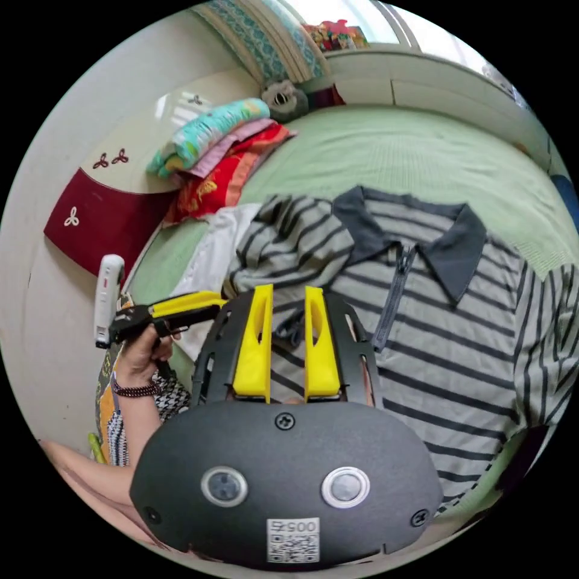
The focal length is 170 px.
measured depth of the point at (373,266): 22.3cm
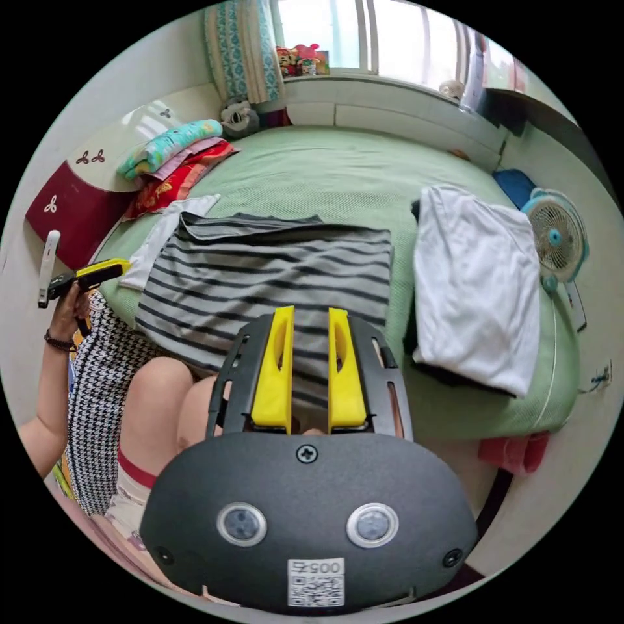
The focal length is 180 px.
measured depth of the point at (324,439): 4.8cm
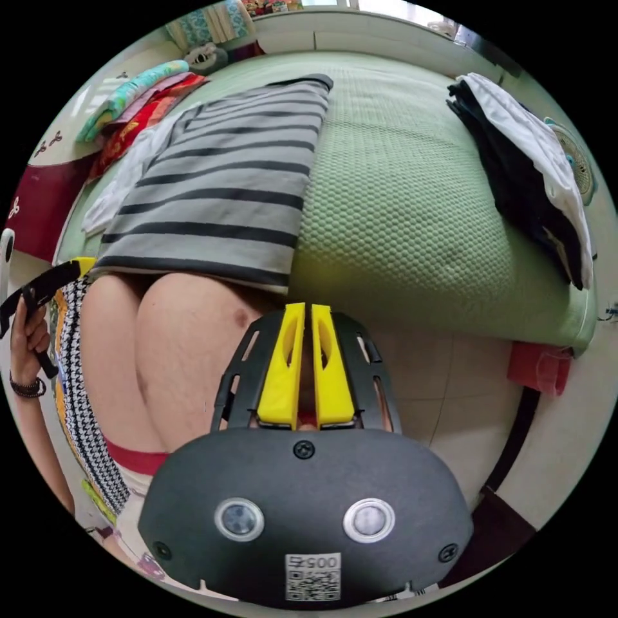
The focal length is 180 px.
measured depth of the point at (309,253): 16.1cm
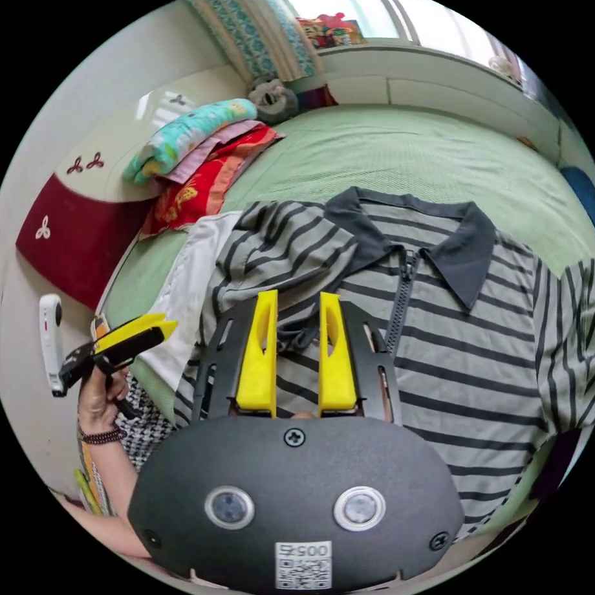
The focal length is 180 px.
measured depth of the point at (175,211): 46.5cm
